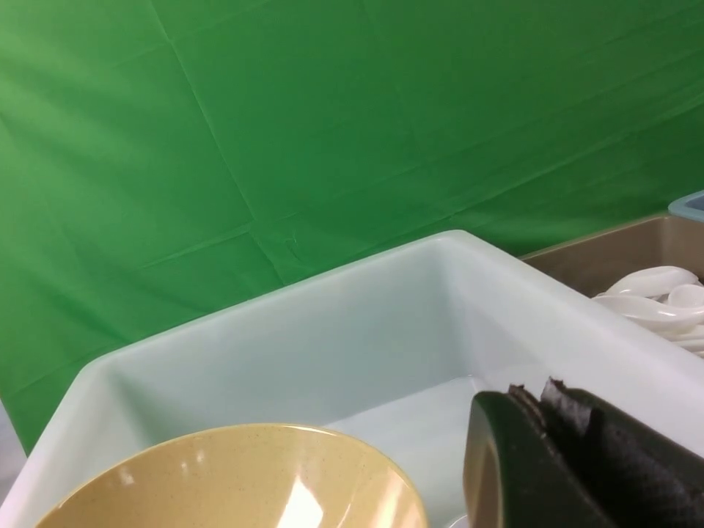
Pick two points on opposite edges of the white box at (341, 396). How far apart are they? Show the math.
Actual size ≈ 44.5 cm
Edge pixels: (34, 450), (667, 341)
Apparent size = √((667 − 34)² + (450 − 341)²) = 642 px
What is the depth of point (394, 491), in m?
0.380
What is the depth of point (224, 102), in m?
0.656
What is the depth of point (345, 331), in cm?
66.2
